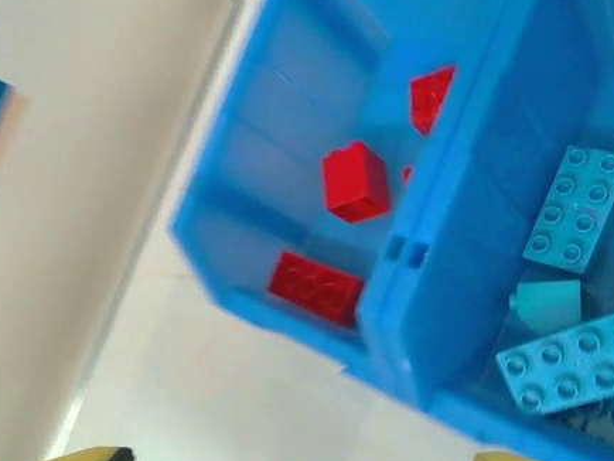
Measure the width of the small teal-blue plastic lego brick @ (589, 180) from the image. I need it in cm.
Around 3.0 cm, I'd say.

What is the maximum extent of the small teal-blue plastic lego brick @ (589, 180)? I need it in cm.
I'd guess 6.3 cm.

Estimate how far from the lens the small teal-blue plastic lego brick @ (589, 180) is. I need it in cm.
I'd estimate 27.8 cm.

